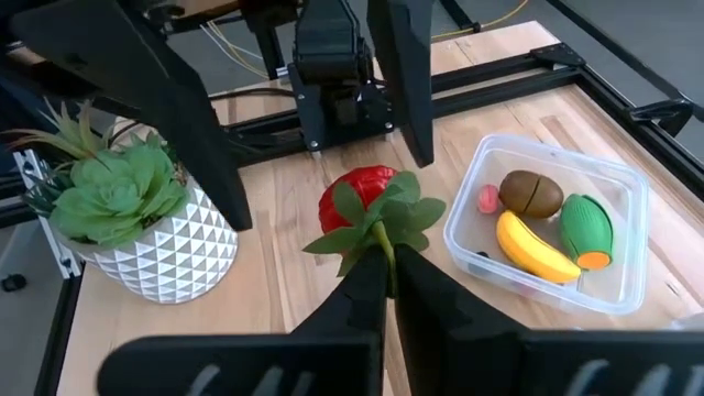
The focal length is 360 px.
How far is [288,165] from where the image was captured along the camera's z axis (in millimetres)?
495

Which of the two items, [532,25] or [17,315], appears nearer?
[532,25]

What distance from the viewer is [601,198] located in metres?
0.41

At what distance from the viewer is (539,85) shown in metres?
0.53

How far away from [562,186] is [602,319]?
0.15 m

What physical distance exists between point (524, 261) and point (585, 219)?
0.07m

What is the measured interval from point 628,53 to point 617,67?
14.0 centimetres

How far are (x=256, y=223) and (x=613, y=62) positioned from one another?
216.4 cm

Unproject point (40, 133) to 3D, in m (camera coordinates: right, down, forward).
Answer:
(-0.259, -0.053, 0.286)

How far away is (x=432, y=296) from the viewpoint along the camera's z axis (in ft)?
0.23

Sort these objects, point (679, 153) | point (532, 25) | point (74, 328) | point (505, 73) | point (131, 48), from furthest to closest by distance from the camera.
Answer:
point (532, 25)
point (505, 73)
point (679, 153)
point (74, 328)
point (131, 48)

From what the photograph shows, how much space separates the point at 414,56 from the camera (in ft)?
0.36

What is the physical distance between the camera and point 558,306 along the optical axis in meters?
0.34

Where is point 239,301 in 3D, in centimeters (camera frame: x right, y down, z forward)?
(-12.9, 11.2, 38.3)

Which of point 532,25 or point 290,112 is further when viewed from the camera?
point 532,25

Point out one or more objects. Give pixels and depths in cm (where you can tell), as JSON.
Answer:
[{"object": "brown kiwi", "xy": [530, 191], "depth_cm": 38.1}, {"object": "clear tupperware", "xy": [624, 186]}]

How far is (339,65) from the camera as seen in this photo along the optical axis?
40.1 cm

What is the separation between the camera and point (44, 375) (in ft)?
1.16
